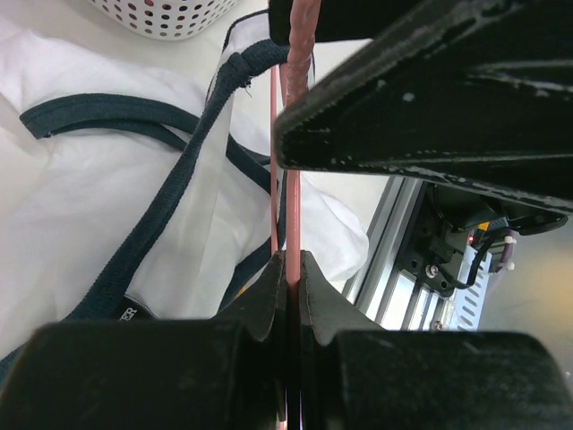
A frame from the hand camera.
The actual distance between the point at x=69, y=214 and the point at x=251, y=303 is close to 0.16 meters.
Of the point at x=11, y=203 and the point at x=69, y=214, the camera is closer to the point at x=69, y=214.
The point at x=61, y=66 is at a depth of 0.22 meters.
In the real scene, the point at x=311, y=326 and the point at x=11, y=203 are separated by 0.25 meters, point to point.
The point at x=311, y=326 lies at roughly 0.07 meters from the camera.
